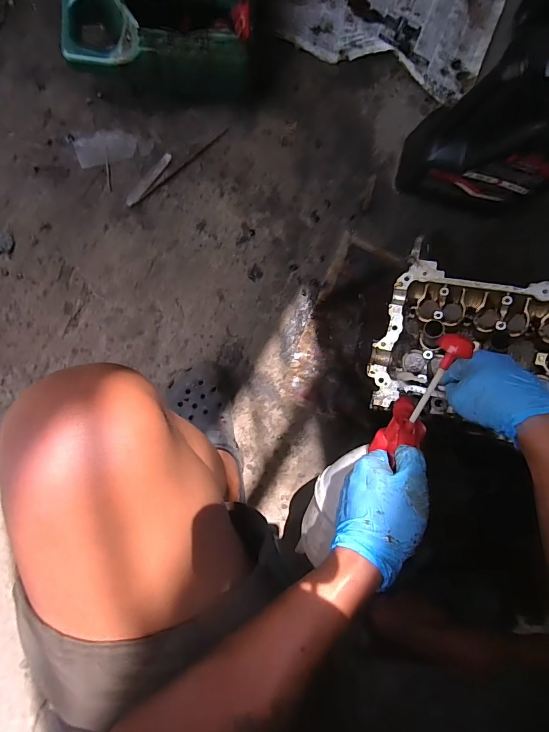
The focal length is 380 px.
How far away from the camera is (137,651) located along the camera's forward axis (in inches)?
8.81

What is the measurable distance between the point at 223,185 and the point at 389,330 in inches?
14.46

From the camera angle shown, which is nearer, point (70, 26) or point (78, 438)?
point (78, 438)

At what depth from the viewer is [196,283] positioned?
24.91 inches

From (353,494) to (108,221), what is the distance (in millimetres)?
563

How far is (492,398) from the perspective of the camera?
0.373 meters

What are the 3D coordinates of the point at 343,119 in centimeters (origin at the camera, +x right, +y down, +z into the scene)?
(12.1, -43.4, 66.4)

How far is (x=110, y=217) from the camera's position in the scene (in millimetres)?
616

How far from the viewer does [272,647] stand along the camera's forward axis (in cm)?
25.3

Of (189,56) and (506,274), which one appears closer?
(189,56)

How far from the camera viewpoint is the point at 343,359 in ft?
2.203

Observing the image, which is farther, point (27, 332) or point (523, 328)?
point (27, 332)

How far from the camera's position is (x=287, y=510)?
0.665 m

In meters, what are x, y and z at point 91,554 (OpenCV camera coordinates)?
(-0.094, 0.097, 0.194)

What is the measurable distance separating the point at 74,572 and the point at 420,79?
2.764 ft

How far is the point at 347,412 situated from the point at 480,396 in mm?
309

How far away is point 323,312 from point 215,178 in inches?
11.42

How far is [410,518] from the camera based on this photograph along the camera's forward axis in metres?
0.295

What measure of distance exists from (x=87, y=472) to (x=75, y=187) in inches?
23.27

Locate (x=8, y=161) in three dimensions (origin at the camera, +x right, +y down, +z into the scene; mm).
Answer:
(-415, -319, 590)

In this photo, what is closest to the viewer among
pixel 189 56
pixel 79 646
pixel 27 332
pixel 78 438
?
pixel 78 438

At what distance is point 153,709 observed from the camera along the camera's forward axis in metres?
0.230

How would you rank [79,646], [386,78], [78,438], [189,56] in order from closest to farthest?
[78,438] → [79,646] → [189,56] → [386,78]
